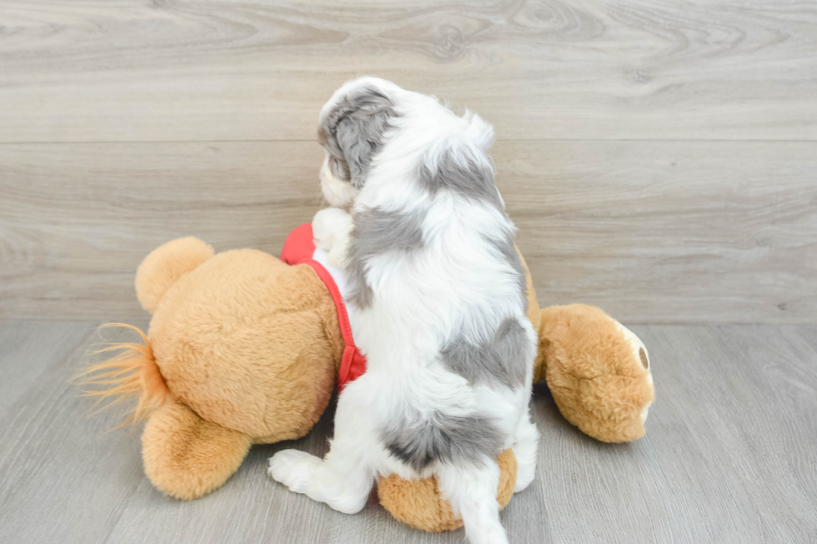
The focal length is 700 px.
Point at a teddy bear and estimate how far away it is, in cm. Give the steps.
Position in the image: (297, 358)
Opposite edges: (92, 366), (651, 387)
Apparent span = √((651 - 92)² + (387 - 366)²) = 559 px
Physical span ≈ 40.0 cm
Distance from the camera = focal length × physical span / apparent span = 700 × 40.0 / 559 = 50.1 cm
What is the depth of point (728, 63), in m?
0.590
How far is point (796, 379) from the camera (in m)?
0.626
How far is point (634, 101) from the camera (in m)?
0.601
